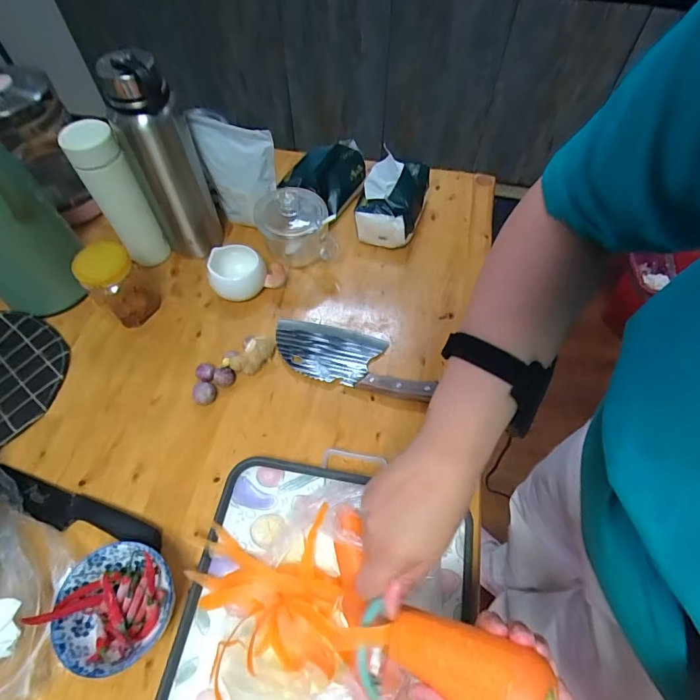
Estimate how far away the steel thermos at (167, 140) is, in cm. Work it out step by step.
Edges: (112, 51), (209, 254)
True size across the line of sight ≈ 31.4 cm
Size in the image = √((209 - 112)² + (254 - 51)²) = 225 px
Focal length ≈ 430 px
Distance from the camera = focal length × true size / size in the image = 430 × 31.4 / 225 = 60.0 cm
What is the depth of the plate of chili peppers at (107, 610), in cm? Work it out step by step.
Edges: (59, 661), (163, 558)
True size across the line of sight ≈ 14.7 cm
Size in the image = √((163 - 59)² + (661 - 558)²) = 146 px
Distance from the camera = focal length × true size / size in the image = 430 × 14.7 / 146 = 43.3 cm
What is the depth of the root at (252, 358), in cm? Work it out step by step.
Edges: (232, 370), (273, 338)
True size across the line of sight ≈ 7.0 cm
Size in the image = √((273 - 232)² + (370 - 338)²) = 52 px
Distance from the camera = focal length × true size / size in the image = 430 × 7.0 / 52 = 57.9 cm
